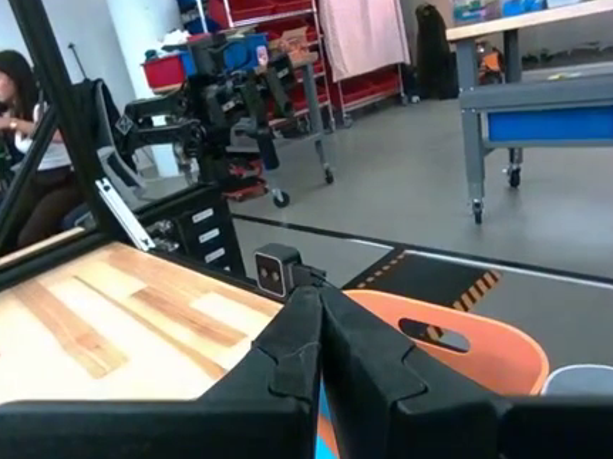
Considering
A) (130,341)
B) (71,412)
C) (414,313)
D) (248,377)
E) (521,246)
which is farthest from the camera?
(521,246)

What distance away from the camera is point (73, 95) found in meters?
0.668

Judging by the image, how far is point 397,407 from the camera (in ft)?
0.191

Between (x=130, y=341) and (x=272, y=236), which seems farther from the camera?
(x=272, y=236)

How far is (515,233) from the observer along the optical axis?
188.6 centimetres

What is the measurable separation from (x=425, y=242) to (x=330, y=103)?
86.80 inches

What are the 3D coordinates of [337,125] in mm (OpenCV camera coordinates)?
(265, -904, 4046)

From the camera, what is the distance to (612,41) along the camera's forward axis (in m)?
3.343

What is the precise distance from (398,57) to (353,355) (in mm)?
4380

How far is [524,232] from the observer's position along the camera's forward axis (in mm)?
1886

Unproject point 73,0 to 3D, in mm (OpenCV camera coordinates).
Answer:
(-1540, -1514, 2916)

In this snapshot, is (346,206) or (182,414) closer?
(182,414)

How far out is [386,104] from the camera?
4423mm

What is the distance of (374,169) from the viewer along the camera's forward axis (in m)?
2.834

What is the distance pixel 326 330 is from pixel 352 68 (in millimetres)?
4018

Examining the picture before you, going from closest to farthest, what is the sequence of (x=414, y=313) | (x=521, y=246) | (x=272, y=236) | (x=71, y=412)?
(x=71, y=412)
(x=414, y=313)
(x=521, y=246)
(x=272, y=236)

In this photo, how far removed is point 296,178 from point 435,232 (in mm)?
1171

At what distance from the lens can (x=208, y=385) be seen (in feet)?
1.051

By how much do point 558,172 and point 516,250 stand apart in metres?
0.813

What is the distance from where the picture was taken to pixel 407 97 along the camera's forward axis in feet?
14.292

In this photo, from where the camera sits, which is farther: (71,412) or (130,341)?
(130,341)

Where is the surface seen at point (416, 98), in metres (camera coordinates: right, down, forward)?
(1.000, -1.206, 4.322)

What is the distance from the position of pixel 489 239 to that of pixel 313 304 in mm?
1932
